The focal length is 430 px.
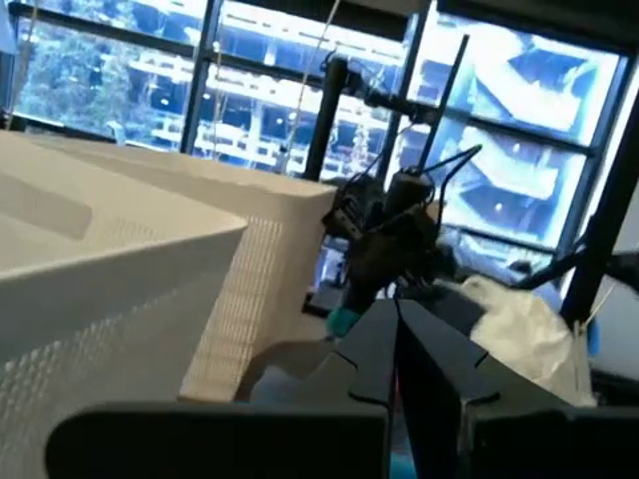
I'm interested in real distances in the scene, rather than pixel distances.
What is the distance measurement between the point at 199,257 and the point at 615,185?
0.715 meters

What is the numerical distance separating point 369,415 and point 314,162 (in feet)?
3.884

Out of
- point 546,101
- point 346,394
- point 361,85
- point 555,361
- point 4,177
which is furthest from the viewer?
point 546,101

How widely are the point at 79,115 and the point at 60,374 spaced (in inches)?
161.75

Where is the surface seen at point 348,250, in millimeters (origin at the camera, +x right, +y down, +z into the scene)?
(40, 16, 594)

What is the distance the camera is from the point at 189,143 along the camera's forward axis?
143.43 inches

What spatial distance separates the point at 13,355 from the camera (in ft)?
0.376

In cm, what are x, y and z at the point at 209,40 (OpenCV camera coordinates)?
(-87.6, -159.7, 350.9)

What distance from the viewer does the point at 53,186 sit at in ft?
0.990

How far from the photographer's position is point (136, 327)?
177mm

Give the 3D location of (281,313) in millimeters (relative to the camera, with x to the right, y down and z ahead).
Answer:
(-42, 83, 487)

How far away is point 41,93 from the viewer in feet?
11.879

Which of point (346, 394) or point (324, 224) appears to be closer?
point (346, 394)

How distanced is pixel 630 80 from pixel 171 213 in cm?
398.5

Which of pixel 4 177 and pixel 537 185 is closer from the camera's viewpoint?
pixel 4 177

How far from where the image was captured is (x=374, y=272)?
1.827ft

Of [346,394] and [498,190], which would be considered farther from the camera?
[498,190]

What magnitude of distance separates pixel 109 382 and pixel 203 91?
3.736m

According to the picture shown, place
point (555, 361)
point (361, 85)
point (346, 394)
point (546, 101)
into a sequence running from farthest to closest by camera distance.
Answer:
point (546, 101) → point (361, 85) → point (555, 361) → point (346, 394)

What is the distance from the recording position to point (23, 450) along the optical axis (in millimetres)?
139

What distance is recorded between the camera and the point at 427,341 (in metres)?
0.077

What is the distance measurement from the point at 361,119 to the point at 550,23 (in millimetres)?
1597

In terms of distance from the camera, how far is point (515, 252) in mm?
3508
